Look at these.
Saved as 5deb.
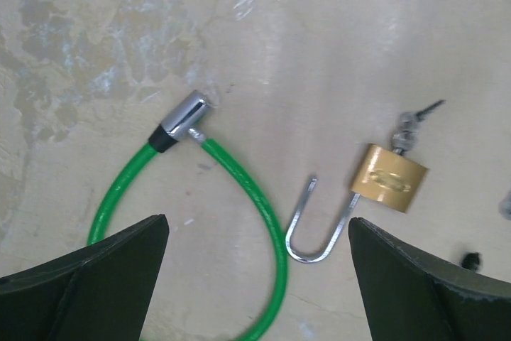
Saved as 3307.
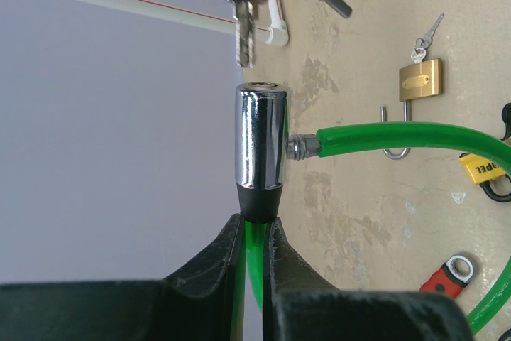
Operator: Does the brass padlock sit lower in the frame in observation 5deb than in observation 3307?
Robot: yes
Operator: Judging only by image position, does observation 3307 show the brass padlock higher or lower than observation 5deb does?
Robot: higher
